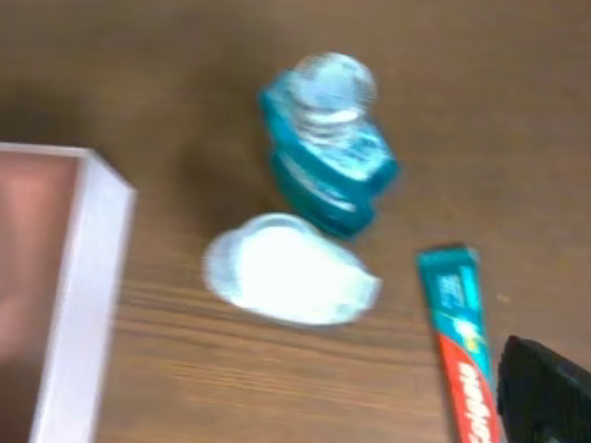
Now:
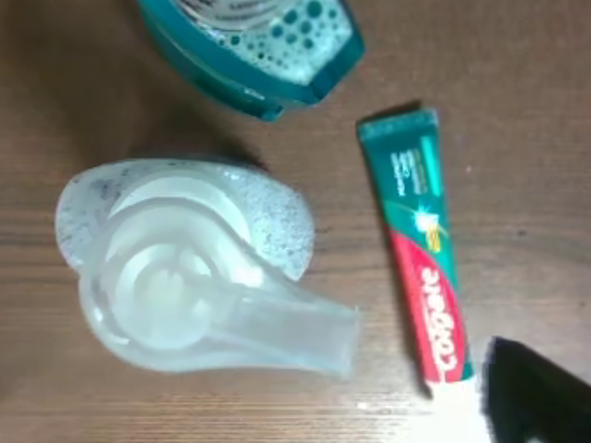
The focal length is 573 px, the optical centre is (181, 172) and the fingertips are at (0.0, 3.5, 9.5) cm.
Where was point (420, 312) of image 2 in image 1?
[460, 400]
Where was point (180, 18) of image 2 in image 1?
[297, 143]
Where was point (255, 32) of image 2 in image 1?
[334, 148]
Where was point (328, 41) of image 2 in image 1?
[376, 160]
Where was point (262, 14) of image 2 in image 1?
[337, 135]
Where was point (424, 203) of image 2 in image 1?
[464, 314]
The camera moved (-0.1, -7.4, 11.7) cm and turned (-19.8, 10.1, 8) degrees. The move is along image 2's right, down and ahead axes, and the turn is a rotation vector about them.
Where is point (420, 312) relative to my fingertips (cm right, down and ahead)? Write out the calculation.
In image 1: (460, 400)
Lens distortion: small
Without the rotation = (460, 400) rotated by (19.8, -10.1, -8) degrees = (343, 155)
Shift in y = 155 - 312 = -157 px
Pixels from centre = 155 - 172 = -17 px
Depth = (focal length * move down - pixels from centre * move ahead) / shift = (573 * (-7.4) - (-17) * 11.7) / (-157) = (-4240.2 - (-198.9)) / (-157) = -4041.3 / (-157) = 25.7 cm
Right of the camera = (x - centre x) * depth / focal length = (420 - 181) * 25.7 / 573 = 10.7 cm
Down from the camera = (y - centre y) * depth / focal length = (312 - 172) * 25.7 / 573 = 6.3 cm
From the fingertips = (right, down, depth) - fingertips = (10.7, 6.3, 25.7) - (0.0, 3.5, 9.5) = (10.7, 2.8, 16.2) cm
Is that point where the fingertips would close? no
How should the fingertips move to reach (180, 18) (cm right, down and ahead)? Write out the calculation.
In image 1: (297, 143)
Lens distortion: small
Without the rotation = (297, 143) rotated by (19.8, -10.1, -8) degrees = (179, -75)
Shift in y = -75 - 18 = -93 px
Pixels from centre = -75 - 172 = -247 px
Depth = (focal length * move down - pixels from centre * move ahead) / shift = (573 * (-7.4) - (-247) * 11.7) / (-93) = (-4240.2 - (-2889.9)) / (-93) = -1350.3 / (-93) = 14.5 cm
Right of the camera = (x - centre x) * depth / focal length = (180 - 181) * 14.5 / 573 = 0.0 cm
Down from the camera = (y - centre y) * depth / focal length = (18 - 172) * 14.5 / 573 = -3.9 cm
From the fingertips = (right, down, depth) - fingertips = (0.0, -3.9, 14.5) - (0.0, 3.5, 9.5) = (0.0, -7.4, 5.0) cm
Is that point where the fingertips would close? no
